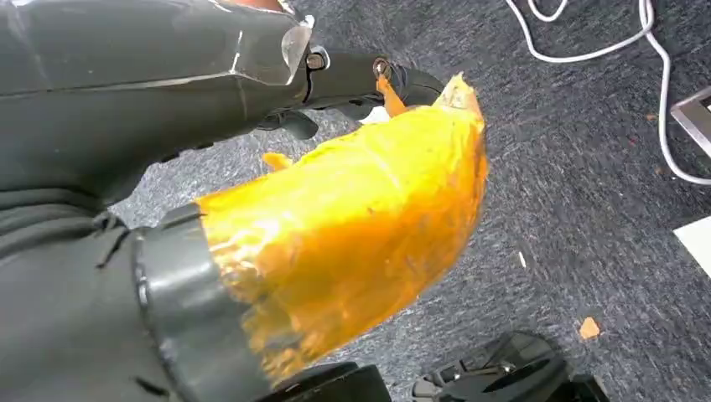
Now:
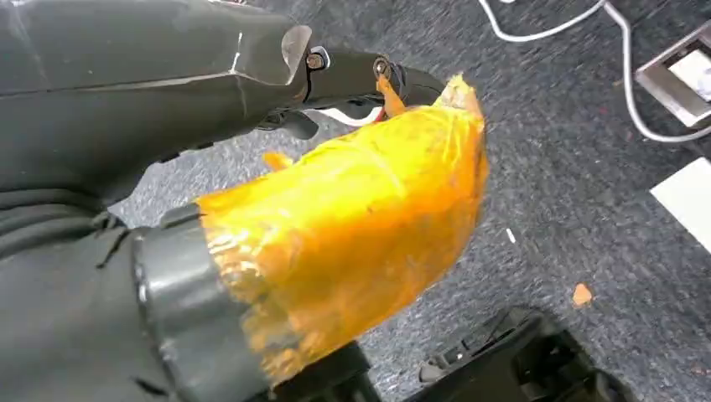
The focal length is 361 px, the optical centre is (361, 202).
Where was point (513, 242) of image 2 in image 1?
[524, 266]
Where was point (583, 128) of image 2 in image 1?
[610, 159]
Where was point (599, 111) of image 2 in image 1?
[628, 143]
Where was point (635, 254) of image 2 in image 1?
[650, 294]
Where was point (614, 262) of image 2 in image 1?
[626, 300]
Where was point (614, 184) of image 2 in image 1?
[636, 220]
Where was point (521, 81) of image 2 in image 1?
[550, 103]
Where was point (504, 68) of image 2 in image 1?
[534, 88]
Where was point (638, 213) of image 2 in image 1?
[658, 253]
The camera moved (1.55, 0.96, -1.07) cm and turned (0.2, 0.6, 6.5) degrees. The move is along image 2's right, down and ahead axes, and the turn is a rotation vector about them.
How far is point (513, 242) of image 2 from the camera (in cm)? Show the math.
In image 1: (524, 266)
Lens distortion: small
Without the rotation = (524, 266) rotated by (-0.2, -0.6, -6.5) degrees = (526, 248)
Parallax in x = 526 - 513 = 13 px
Pixels from centre = 526 - 361 = 165 px
Depth = (focal length × move right - pixels from centre × move ahead) / parallax = (361 × 1.55 - 165 × (-1.07)) / 13 = (559.55 - (-176.55)) / 13 = 736.1 / 13 = 56.6 cm
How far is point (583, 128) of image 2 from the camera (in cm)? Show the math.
In image 1: (610, 159)
Lens distortion: small
Without the rotation = (610, 159) rotated by (-0.2, -0.6, -6.5) degrees = (598, 133)
Parallax in x = 598 - 583 = 15 px
Pixels from centre = 598 - 361 = 237 px
Depth = (focal length × move right - pixels from centre × move ahead) / parallax = (361 × 1.55 - 237 × (-1.07)) / 15 = (559.55 - (-253.59)) / 15 = 813.14 / 15 = 54.2 cm
